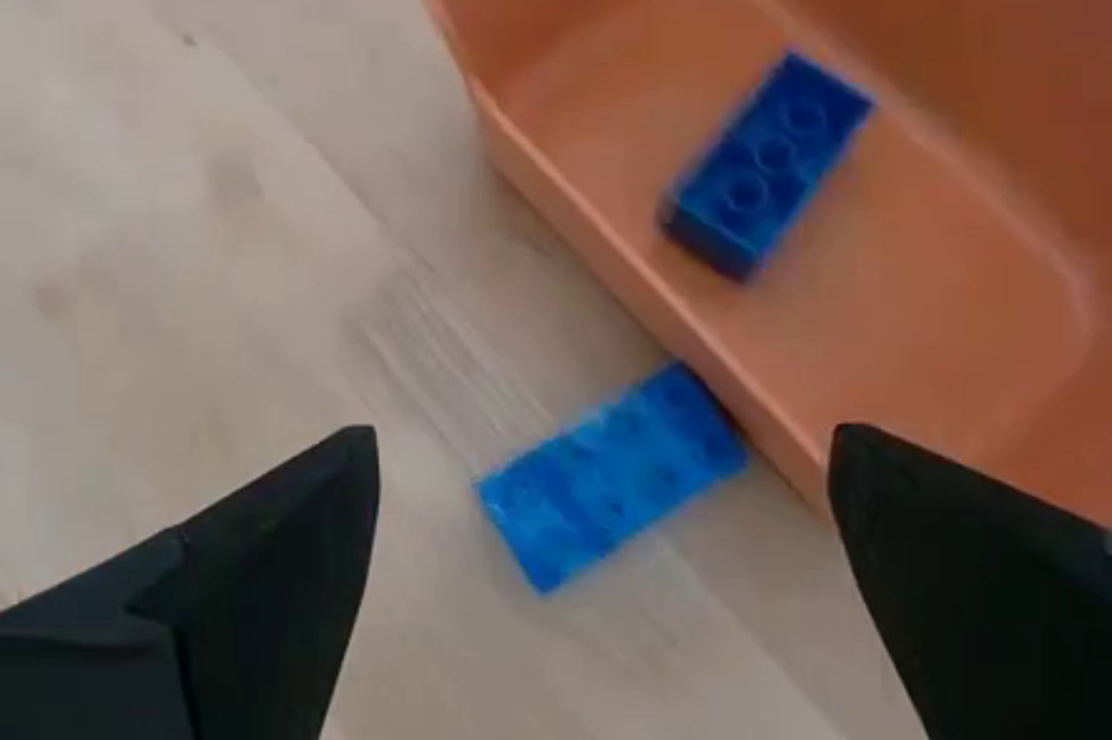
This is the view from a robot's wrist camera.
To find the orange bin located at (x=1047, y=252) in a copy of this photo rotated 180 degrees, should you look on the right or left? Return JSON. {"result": "left"}
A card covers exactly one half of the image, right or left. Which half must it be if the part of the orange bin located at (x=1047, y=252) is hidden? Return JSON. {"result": "right"}
